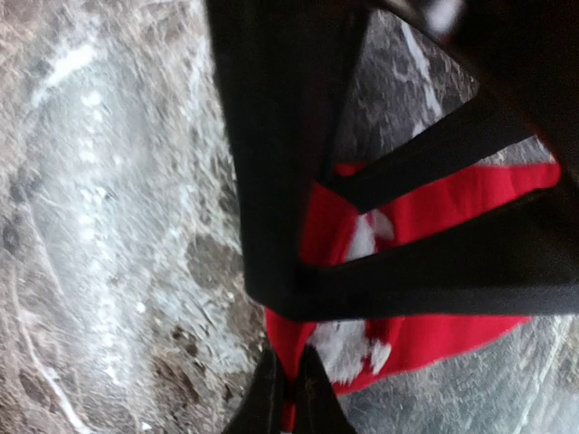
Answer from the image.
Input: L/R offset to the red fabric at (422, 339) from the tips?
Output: The left-right offset of the red fabric with respect to the end effector is 56 mm to the right.
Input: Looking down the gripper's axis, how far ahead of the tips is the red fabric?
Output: The fingertips would draw even with the red fabric after a forward move of 14 mm.
